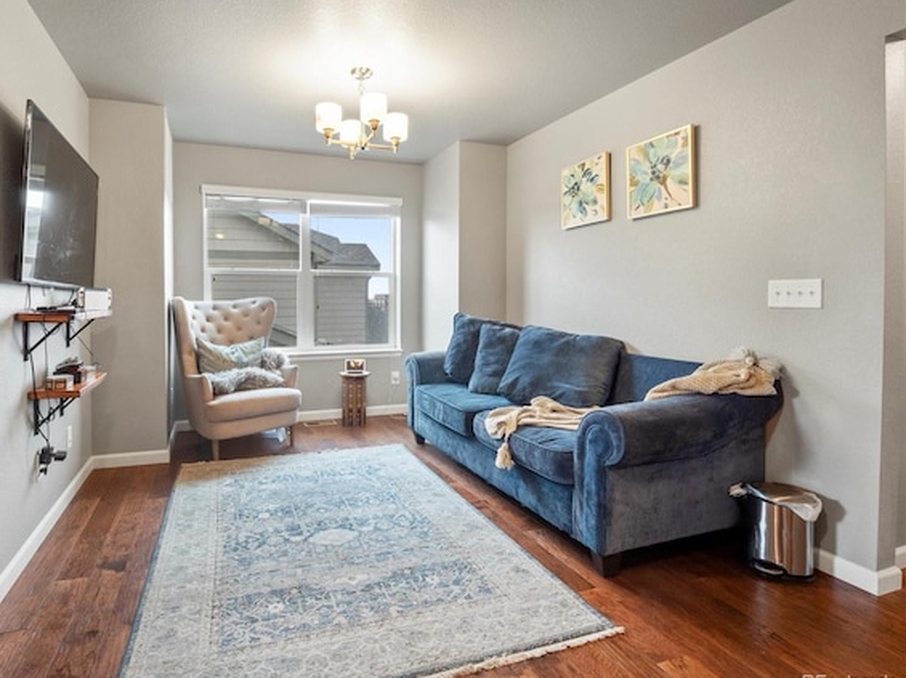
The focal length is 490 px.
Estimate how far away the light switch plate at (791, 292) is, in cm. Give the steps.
Edges: (767, 293), (822, 293)
Real span ≈ 24.5 cm
Span in the image = 822 − 767 = 55 px
Depth = focal length × real span / span in the image = 490 × 24.5 / 55 = 218.3 cm
